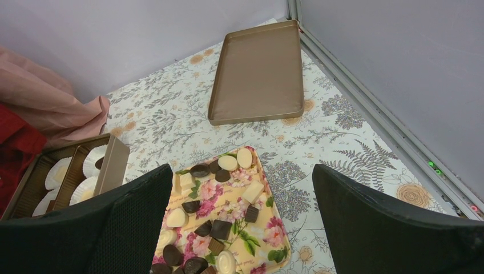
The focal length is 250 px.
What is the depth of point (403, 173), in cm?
37.2
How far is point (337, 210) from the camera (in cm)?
11.1
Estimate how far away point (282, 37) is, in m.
0.64
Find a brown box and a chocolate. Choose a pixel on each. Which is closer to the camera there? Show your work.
Brown box: at (31, 191), depth ≈ 51.3 cm
Chocolate: at (221, 226), depth ≈ 37.7 cm
Compare the depths: 37.7 < 51.3
Closer to the camera: chocolate
